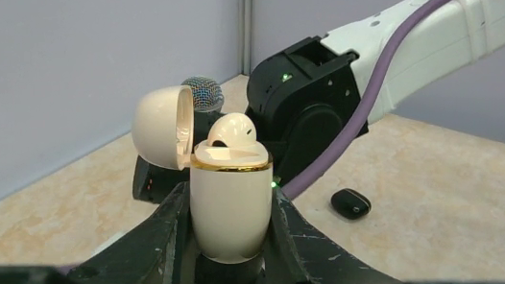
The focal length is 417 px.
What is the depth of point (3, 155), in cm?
64.9
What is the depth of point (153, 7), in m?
0.813
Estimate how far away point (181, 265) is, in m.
0.097
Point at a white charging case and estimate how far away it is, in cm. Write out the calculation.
Pixel: (228, 215)
Edges: (162, 89), (262, 244)
Span in the image = √((262 − 162)² + (244 − 89)²) = 184 px
Real span ≈ 4.9 cm
Distance = focal length × real span / span in the image = 417 × 4.9 / 184 = 11.1 cm
